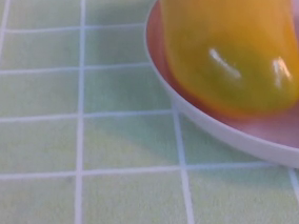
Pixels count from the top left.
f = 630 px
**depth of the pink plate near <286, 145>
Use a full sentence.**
The range from the camera to the pink plate near <286, 145> is 11.7 inches.

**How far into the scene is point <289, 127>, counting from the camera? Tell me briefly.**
The camera is separated from point <289, 127> by 12.0 inches.

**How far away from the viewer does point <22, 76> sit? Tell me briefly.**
The z-distance from the camera to point <22, 76> is 13.6 inches.

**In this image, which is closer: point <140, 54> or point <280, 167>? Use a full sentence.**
Of point <140, 54> and point <280, 167>, the lower depth value goes to point <280, 167>.

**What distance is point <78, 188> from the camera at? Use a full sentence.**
The distance between the camera and point <78, 188> comes out to 11.1 inches.

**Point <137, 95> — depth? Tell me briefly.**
Point <137, 95> sits 13.0 inches from the camera.

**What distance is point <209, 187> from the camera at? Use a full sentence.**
As far as I can tell, point <209, 187> is 11.1 inches from the camera.

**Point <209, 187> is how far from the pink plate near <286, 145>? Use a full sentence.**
Taking depth into account, the pink plate near <286, 145> and point <209, 187> are 1.7 inches apart.

